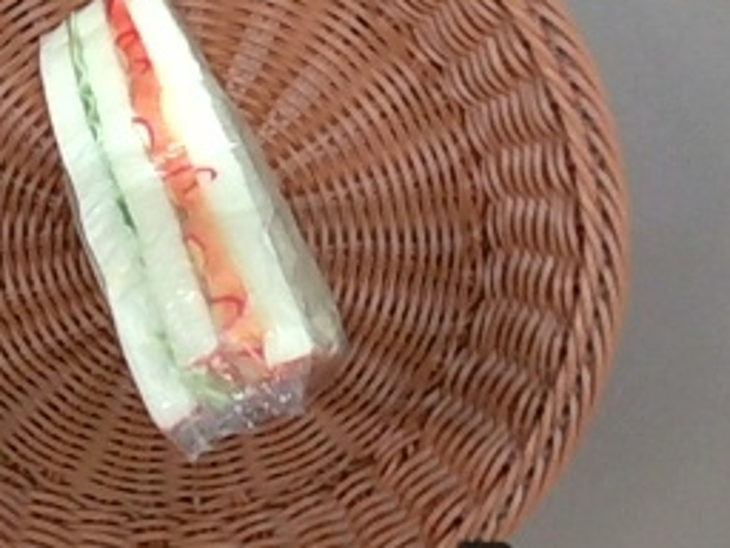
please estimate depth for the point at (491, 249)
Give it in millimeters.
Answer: around 410mm
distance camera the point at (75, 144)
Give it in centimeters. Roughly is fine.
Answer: around 33cm
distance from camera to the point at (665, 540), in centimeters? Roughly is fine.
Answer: around 46cm
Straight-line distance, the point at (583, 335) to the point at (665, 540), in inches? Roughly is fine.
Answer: around 5in
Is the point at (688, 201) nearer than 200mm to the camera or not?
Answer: no
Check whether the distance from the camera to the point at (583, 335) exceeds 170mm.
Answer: yes
